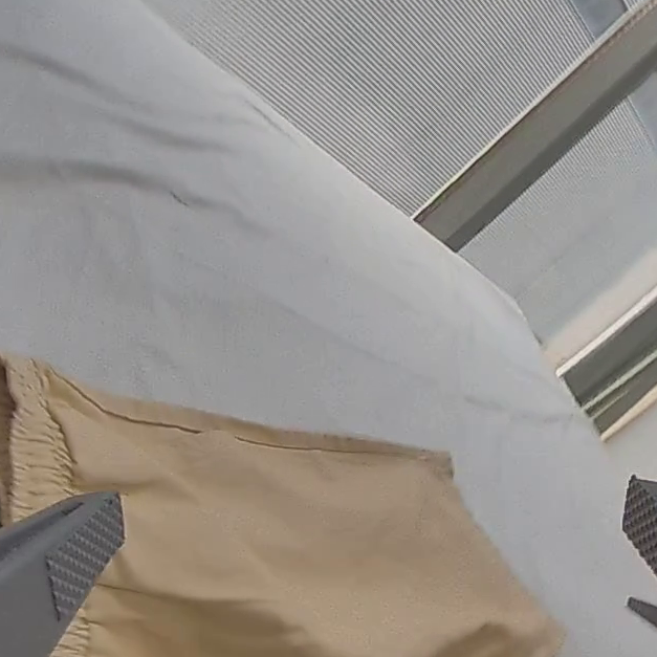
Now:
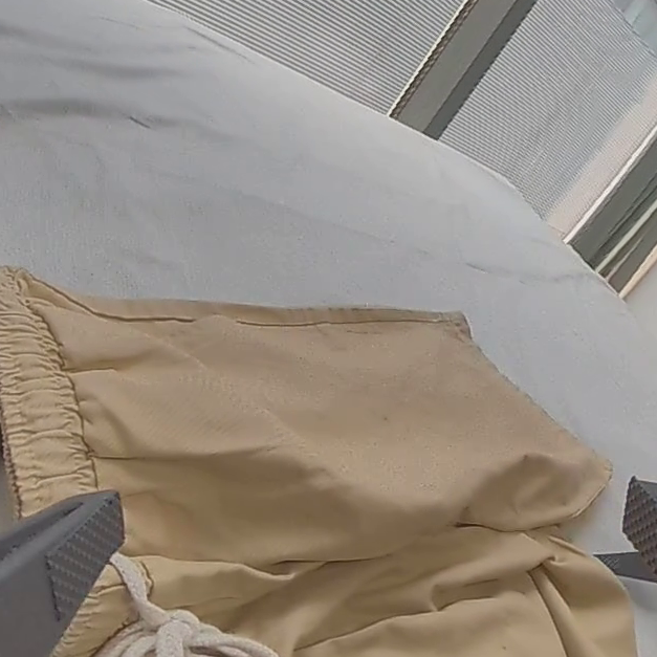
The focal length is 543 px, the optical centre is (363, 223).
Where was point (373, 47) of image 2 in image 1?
[413, 143]
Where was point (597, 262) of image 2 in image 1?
[587, 400]
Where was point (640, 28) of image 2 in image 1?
out of view
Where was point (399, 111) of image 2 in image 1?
[426, 216]
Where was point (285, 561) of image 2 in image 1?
out of view
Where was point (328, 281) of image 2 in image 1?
[330, 401]
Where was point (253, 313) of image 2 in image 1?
[253, 430]
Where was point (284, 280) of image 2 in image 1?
[288, 395]
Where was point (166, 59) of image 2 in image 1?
[217, 129]
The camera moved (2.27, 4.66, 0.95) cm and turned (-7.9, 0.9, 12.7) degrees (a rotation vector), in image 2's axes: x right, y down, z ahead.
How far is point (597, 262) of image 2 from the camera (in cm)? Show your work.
Same point in image 1: (587, 400)
Lens distortion: too large to triangulate
Depth ≈ 207.4 cm
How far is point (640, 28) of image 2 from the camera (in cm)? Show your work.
Same point in image 1: out of view, so can't triangulate
Depth ≈ 170.0 cm
